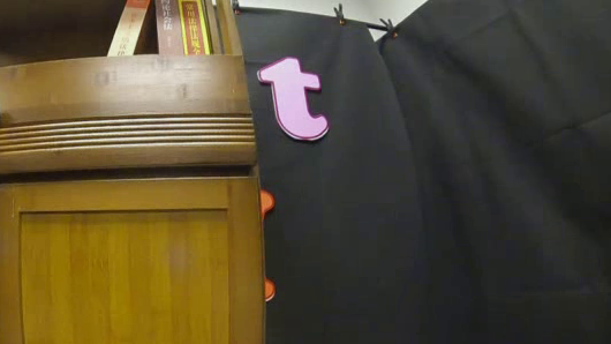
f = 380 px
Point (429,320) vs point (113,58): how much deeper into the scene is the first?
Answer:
64.5 centimeters
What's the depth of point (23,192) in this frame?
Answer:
28.4 centimeters
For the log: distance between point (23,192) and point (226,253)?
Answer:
22.0 centimeters
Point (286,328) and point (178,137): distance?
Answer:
76.3 centimeters
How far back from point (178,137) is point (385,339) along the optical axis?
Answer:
62.6 centimeters
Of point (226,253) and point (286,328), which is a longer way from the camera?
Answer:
point (286,328)
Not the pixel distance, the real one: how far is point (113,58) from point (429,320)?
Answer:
110.0 centimeters
